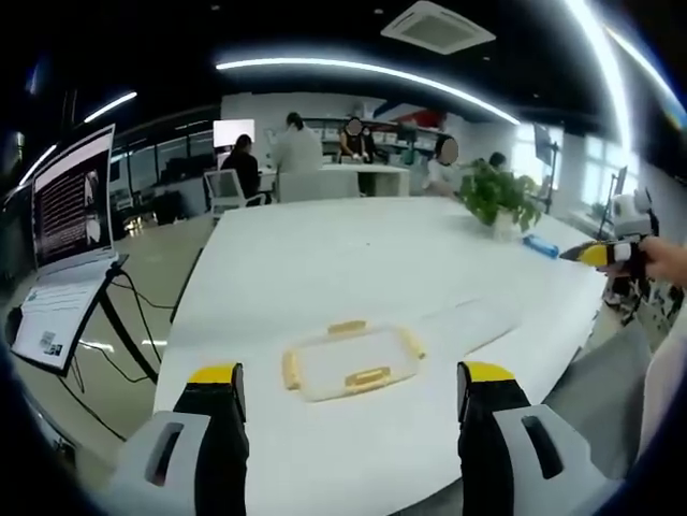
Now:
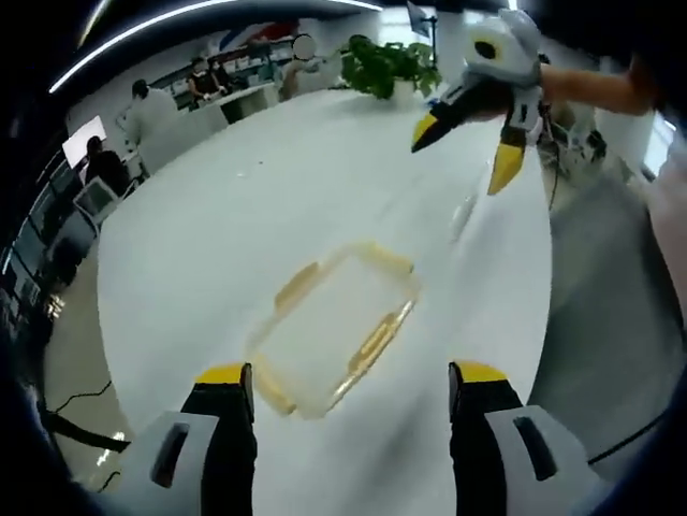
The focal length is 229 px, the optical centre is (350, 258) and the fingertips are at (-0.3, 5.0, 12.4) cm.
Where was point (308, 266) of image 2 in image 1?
[359, 320]
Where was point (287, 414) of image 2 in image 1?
[290, 389]
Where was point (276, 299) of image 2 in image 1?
[329, 328]
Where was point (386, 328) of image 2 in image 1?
[381, 375]
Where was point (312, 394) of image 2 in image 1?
[314, 386]
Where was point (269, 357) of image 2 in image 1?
[303, 355]
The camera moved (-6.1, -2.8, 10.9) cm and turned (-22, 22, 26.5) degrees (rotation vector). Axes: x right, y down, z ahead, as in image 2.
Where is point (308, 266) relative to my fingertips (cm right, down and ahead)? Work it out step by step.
Match in image 1: (359, 320)
Lens distortion: too large to triangulate
Estimated depth ≈ 25.8 cm
Right of the camera = (x − centre x) × depth / focal length = (308 − 350) × 25.8 / 229 = -4.7 cm
Down from the camera = (y − centre y) × depth / focal length = (266 − 258) × 25.8 / 229 = 0.9 cm
Offset = (right, down, depth) − fingertips = (-4.7, 0.9, 25.8) − (-0.3, 5.0, 12.4) = (-4.4, -4.1, 13.4) cm
Is that point where the fingertips would close? no
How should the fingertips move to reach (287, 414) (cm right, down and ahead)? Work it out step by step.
Match in image 1: (290, 389)
Lens distortion: too large to triangulate
Estimated depth ≈ 16.3 cm
Right of the camera ≈ -5.6 cm
Down from the camera ≈ 13.8 cm
Offset = (right, down, depth) − fingertips = (-5.6, 13.8, 16.3) − (-0.3, 5.0, 12.4) = (-5.3, 8.8, 3.9) cm
Is that point where the fingertips would close? no
